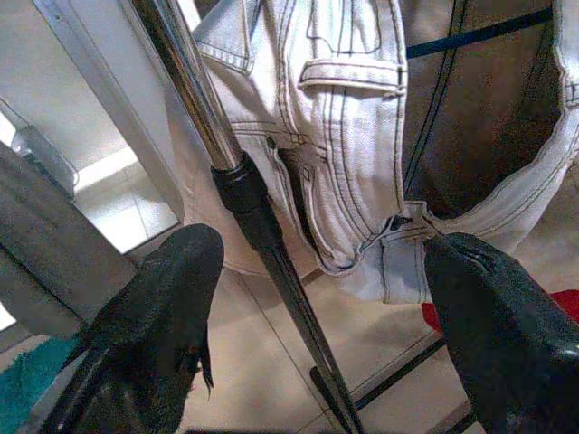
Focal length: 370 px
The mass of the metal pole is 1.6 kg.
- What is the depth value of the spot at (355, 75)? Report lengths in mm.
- ~165 mm
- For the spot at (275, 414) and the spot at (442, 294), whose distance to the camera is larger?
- the spot at (275, 414)
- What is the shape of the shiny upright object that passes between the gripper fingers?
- A long, straight cylinder
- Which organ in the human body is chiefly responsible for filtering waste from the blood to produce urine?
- The kidney is chiefly responsible for filtering waste from the blood to produce urine.
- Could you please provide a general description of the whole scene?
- The scene is an indoor area with a light-coloured floor, viewed at a tilt. Pale garments with visible stitching hang beside a diagonal metal pole, and two black gripper fingers extend into view from the lower part of the image. Brighter light falls on the floor at the left.
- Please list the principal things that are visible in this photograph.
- The photograph shows a metal pole with a black collar, pale stitched garments, a dark grey fabric, a teal textured item, a red item, a light floor and two black gripper fingers.
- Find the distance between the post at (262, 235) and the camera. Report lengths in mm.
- ~232 mm
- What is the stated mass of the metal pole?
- The stated mass of the metal pole is 1.6 kg.
